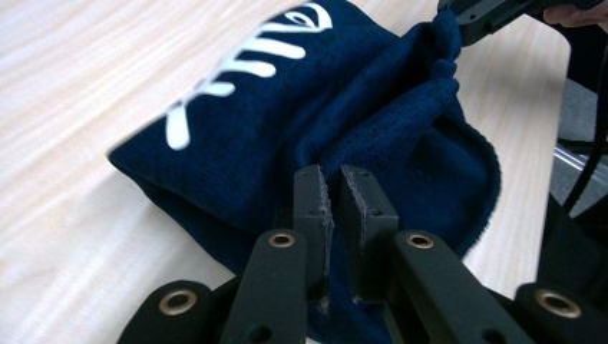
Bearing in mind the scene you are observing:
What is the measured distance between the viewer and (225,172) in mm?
141

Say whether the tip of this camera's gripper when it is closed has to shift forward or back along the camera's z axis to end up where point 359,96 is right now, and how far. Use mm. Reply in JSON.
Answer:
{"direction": "forward", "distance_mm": 42}

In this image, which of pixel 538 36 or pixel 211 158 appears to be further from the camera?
pixel 538 36

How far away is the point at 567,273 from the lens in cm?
30.1

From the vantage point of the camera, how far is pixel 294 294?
2.20 inches

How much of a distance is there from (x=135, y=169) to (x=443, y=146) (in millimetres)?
181

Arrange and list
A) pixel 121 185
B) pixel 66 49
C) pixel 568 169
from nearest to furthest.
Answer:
pixel 121 185 → pixel 66 49 → pixel 568 169

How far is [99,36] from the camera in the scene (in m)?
0.22

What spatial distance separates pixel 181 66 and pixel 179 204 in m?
0.11

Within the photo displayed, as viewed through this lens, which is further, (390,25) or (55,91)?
(390,25)

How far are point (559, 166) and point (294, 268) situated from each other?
5.888ft

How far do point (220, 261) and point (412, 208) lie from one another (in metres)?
0.12

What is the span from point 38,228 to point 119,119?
7.5 centimetres

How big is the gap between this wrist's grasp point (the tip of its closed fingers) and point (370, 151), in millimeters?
24

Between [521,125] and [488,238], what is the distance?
0.12m

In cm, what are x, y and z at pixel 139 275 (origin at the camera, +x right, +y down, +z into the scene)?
(-8.4, 5.3, 15.8)

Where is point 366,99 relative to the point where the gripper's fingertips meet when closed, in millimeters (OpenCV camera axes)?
(22, -45, 47)

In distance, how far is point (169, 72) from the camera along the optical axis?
8.67 inches

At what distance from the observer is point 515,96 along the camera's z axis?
0.28 m

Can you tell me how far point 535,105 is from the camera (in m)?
0.28

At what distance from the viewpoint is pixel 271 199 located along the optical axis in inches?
5.38

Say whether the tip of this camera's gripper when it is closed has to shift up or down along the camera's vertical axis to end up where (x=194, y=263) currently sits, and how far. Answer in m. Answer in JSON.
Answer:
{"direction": "down", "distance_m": 0.041}

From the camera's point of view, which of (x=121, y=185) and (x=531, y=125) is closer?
(x=121, y=185)

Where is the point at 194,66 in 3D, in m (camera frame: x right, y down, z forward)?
(-0.080, -0.077, 0.227)

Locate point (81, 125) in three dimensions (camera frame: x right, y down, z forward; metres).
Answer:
(-0.136, -0.029, 0.189)

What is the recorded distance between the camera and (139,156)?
14.2cm

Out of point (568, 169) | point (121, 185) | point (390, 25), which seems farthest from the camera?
point (568, 169)
